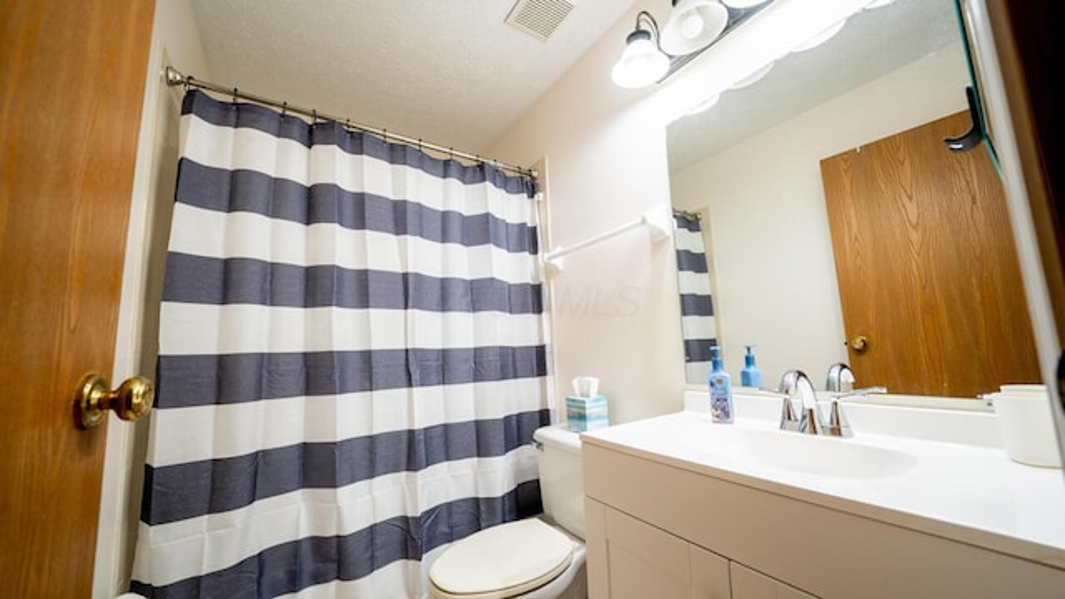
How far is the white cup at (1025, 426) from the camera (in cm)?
57.0
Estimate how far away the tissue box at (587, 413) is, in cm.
131.9
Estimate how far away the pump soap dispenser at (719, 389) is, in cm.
96.9
